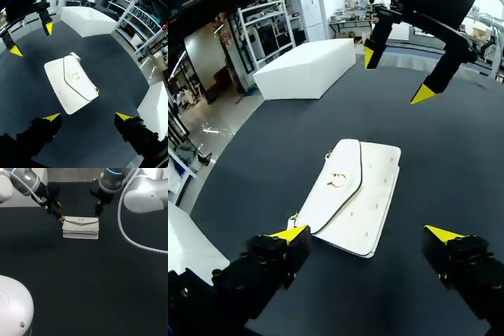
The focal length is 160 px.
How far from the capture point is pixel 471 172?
27.9 cm

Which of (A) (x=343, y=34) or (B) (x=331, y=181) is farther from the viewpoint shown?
(A) (x=343, y=34)

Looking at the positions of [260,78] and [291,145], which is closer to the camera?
[291,145]

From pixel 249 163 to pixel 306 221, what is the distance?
30.2 centimetres

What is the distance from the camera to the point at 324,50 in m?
0.516

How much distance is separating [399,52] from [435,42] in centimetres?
75.2

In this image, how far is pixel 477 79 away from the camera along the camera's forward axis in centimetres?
52.1

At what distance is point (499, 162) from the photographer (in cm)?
27.0

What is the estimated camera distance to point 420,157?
33.4 centimetres

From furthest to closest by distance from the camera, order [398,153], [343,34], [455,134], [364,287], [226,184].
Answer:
[343,34] > [226,184] > [455,134] > [398,153] > [364,287]

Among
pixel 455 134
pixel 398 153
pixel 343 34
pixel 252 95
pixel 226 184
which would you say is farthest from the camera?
pixel 343 34

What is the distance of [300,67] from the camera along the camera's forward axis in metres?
0.466

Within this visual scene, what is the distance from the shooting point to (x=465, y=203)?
0.249 meters

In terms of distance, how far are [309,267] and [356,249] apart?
11.0 centimetres

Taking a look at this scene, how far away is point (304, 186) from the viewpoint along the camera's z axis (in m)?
0.353

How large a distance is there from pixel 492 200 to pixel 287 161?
501 mm

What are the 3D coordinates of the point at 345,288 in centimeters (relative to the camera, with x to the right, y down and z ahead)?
(0.5, 20.1, 22.1)

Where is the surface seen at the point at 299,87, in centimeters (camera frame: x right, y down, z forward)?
(-14.5, -29.2, 53.9)

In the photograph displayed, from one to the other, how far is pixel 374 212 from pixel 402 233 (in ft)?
0.255

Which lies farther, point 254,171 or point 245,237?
point 254,171

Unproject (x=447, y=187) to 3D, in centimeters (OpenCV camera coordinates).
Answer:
(22.7, 4.0, 27.8)

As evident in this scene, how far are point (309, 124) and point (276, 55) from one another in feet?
11.001

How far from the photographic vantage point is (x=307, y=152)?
0.410 meters
